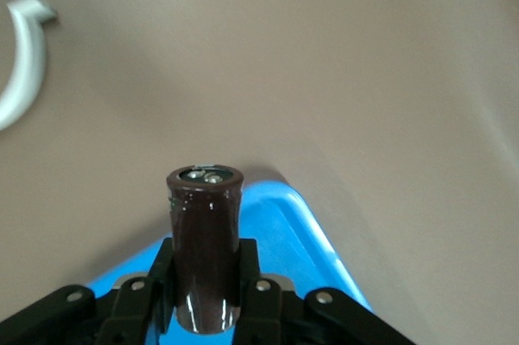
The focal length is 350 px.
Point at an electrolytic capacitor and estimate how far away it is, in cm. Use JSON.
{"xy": [205, 248], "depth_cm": 13.0}
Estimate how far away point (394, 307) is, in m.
0.363
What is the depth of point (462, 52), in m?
0.338
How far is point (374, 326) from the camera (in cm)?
9.6
